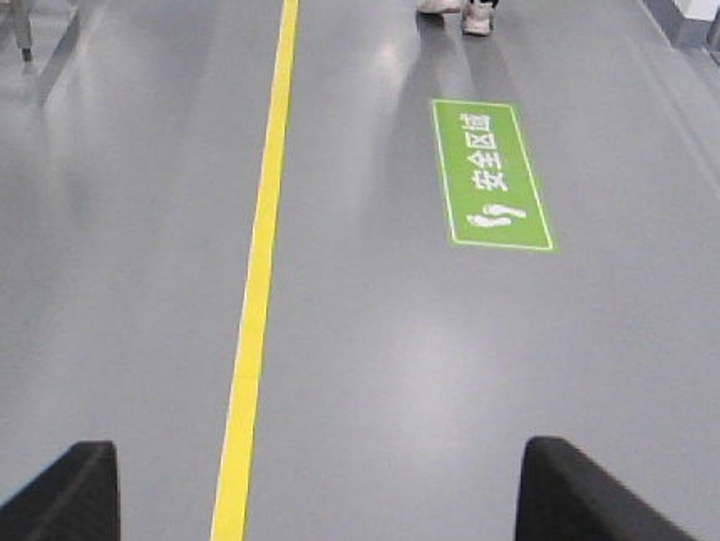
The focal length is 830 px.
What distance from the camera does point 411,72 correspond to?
2.771 metres

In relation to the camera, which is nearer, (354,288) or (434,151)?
(354,288)

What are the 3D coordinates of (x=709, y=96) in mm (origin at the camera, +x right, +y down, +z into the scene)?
(1169, -584, 2875)

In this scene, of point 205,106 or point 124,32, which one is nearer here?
point 205,106

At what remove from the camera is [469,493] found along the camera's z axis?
1.499 m

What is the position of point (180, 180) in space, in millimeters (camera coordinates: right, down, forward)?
(-472, -237, 2156)

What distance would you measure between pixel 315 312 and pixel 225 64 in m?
1.195

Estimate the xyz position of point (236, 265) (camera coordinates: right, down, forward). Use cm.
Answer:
(-28.7, -1.2, 191.5)

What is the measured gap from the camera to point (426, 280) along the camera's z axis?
195.3 cm

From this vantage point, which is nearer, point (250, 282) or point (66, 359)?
point (66, 359)

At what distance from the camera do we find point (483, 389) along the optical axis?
1700mm

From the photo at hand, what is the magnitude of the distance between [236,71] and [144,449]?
4.964 feet

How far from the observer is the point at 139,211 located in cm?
203.1

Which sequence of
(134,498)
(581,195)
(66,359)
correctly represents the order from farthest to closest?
(581,195) → (66,359) → (134,498)

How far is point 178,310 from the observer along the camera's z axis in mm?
1775

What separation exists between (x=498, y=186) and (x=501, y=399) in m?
0.791

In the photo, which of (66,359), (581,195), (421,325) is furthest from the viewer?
(581,195)

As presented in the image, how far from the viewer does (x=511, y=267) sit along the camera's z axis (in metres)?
2.031

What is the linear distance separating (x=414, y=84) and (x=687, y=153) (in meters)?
0.858

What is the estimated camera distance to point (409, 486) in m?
1.492

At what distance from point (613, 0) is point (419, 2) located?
2.740 ft

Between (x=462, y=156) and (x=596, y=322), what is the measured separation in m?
0.706

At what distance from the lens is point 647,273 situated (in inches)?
81.56
